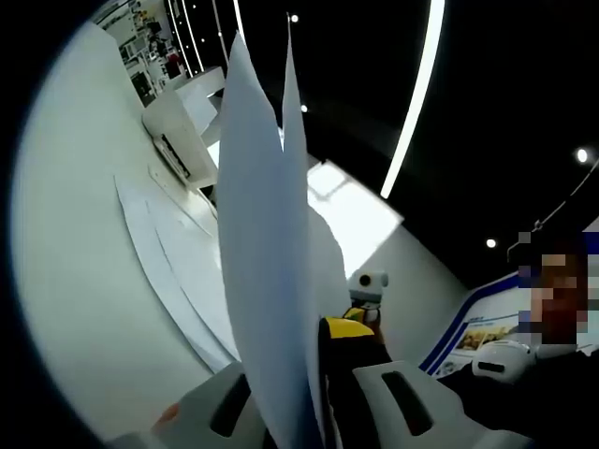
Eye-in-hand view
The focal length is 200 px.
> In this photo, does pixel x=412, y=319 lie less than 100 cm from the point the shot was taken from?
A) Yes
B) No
B)
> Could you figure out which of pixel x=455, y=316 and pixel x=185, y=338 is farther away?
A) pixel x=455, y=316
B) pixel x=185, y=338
A)
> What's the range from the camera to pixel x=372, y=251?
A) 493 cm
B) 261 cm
B)
